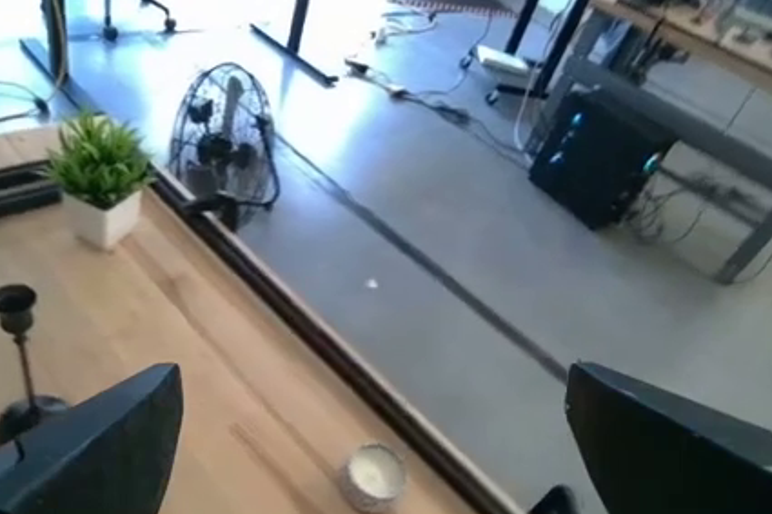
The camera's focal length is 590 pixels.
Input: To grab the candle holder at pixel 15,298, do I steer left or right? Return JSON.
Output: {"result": "left"}
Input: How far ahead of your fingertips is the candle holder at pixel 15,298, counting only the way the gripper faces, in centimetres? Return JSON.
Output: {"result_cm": 30.6}
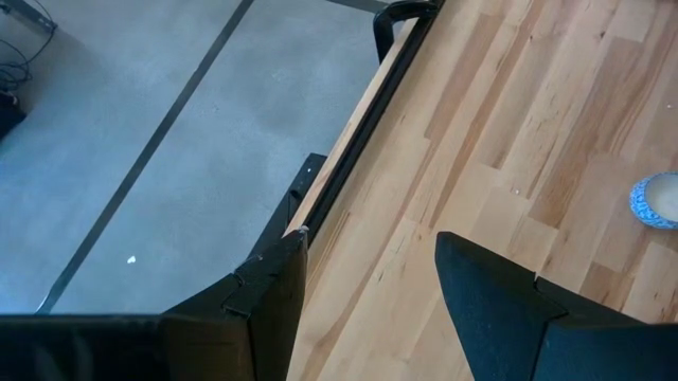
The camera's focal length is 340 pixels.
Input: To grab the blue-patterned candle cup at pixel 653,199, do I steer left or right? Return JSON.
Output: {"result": "right"}
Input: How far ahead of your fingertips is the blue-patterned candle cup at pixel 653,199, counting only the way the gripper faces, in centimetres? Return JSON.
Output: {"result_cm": 25.9}
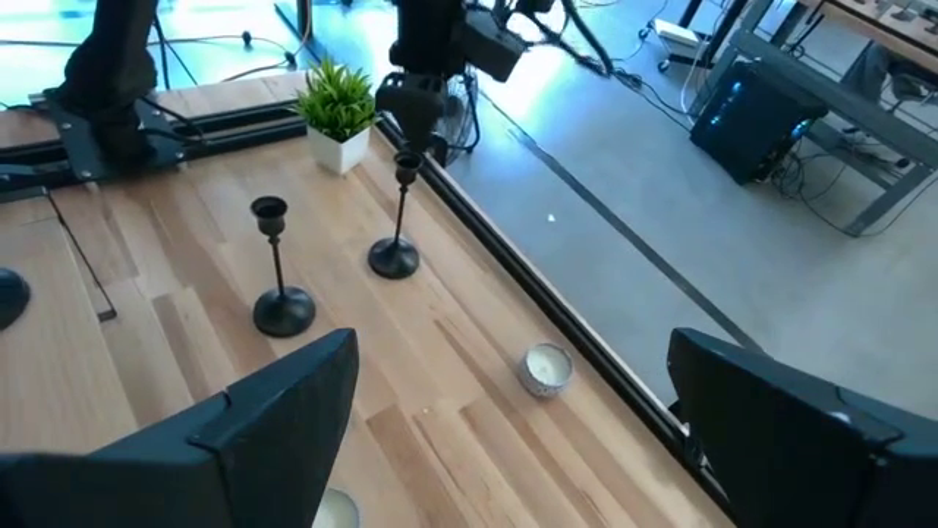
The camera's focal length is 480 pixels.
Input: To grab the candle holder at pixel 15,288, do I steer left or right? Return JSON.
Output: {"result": "left"}
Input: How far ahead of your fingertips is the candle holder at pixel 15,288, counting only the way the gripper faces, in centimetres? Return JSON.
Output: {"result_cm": 22.1}
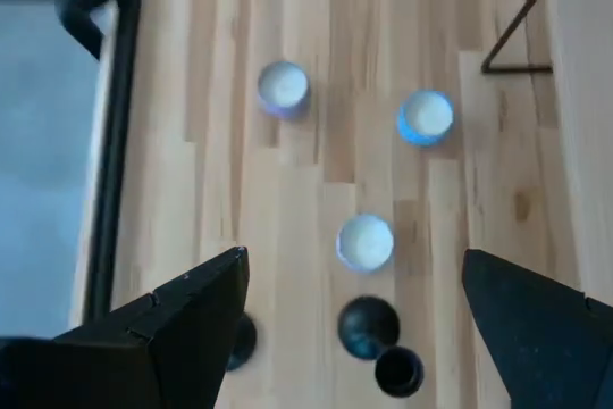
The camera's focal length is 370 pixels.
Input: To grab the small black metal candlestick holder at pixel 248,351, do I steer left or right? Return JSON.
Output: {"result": "left"}
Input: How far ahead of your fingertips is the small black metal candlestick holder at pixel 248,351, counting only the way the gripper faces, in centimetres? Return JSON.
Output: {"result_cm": 22.8}
